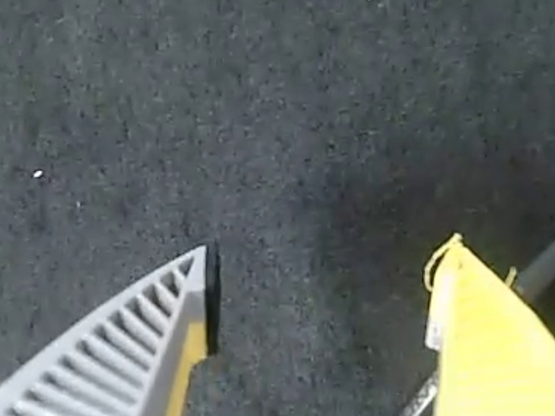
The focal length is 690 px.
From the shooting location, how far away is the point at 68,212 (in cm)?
16.7

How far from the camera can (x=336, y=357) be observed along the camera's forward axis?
153 millimetres

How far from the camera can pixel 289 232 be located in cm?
15.4

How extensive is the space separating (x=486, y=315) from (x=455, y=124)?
50mm

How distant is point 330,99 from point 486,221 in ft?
0.136

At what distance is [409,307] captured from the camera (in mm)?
149

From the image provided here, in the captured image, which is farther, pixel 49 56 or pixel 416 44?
pixel 49 56

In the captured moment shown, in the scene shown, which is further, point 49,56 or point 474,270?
point 49,56

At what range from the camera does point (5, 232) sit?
0.565 feet

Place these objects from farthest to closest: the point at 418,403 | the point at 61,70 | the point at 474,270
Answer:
the point at 61,70 > the point at 418,403 > the point at 474,270

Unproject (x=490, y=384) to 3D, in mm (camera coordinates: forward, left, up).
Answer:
(94, -28, -23)

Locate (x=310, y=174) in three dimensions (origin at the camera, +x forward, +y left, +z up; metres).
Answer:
(0.152, -0.007, 0.007)

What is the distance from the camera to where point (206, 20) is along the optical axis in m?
0.155

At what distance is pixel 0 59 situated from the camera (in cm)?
16.9

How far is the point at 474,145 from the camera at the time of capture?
0.143m

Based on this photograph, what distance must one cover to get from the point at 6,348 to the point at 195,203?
0.207 feet

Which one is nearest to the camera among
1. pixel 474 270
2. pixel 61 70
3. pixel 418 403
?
pixel 474 270

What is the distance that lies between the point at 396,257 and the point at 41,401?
8.2 centimetres

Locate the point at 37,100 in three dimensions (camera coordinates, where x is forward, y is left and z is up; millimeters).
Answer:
(168, 60, 27)

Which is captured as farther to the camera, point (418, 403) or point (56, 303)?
point (56, 303)

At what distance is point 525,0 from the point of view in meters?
0.139

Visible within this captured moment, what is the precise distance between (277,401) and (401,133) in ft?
0.215
